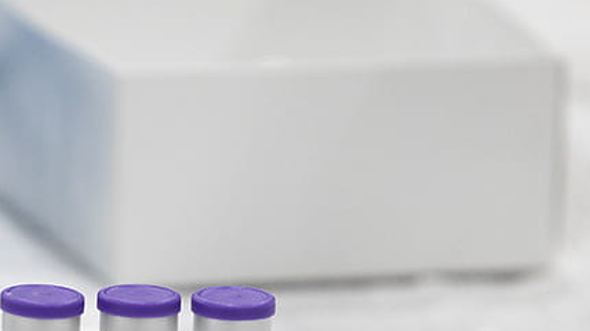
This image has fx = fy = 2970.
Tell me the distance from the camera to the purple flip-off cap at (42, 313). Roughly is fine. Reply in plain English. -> Estimated at 52 cm.
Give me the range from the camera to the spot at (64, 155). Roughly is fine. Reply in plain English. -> 68 cm from the camera.
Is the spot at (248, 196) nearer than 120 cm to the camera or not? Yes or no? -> Yes.
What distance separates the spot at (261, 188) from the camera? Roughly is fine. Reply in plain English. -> Its depth is about 66 cm.
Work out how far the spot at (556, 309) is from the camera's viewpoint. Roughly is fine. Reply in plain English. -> That's 66 cm.
